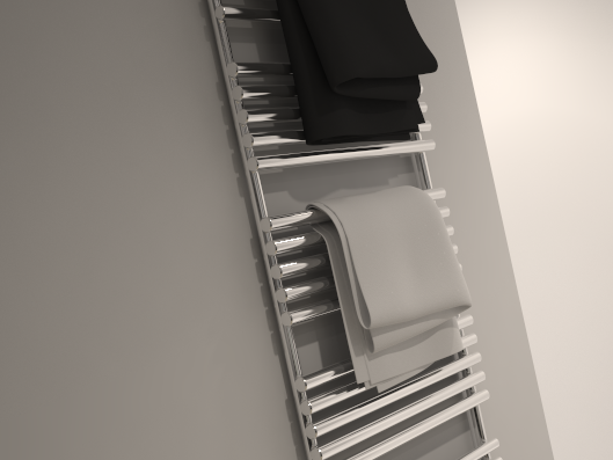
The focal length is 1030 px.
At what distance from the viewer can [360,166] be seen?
5.70ft

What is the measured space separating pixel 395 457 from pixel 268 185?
496 millimetres

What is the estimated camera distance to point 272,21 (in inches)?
62.0

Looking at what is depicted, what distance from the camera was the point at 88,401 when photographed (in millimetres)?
1260

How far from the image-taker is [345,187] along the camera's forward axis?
1698 mm

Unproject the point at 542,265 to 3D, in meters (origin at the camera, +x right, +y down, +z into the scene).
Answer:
(0.81, 0.12, 3.46)

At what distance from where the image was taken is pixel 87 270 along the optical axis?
1290 millimetres

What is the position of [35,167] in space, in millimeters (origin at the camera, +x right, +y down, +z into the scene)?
(-320, -74, 1262)

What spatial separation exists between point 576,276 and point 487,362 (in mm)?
1558

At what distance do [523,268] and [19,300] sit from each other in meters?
2.53

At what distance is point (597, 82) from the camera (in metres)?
3.25

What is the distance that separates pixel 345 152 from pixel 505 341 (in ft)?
1.94

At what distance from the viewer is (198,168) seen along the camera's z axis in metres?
1.46

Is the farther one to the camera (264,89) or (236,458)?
(264,89)

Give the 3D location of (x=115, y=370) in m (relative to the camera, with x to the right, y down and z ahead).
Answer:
(-0.23, 0.17, 1.29)

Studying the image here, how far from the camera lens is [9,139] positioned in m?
1.24

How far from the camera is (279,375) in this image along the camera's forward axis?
4.94 ft

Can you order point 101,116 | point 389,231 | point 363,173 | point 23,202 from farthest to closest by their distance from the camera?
point 363,173 > point 389,231 > point 101,116 > point 23,202

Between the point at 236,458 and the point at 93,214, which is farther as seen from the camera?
the point at 236,458

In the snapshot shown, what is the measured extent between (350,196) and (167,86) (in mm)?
354

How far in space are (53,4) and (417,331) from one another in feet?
2.39

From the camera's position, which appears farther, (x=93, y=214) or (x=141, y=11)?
(x=141, y=11)

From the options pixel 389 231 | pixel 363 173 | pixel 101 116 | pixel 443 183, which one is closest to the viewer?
pixel 101 116
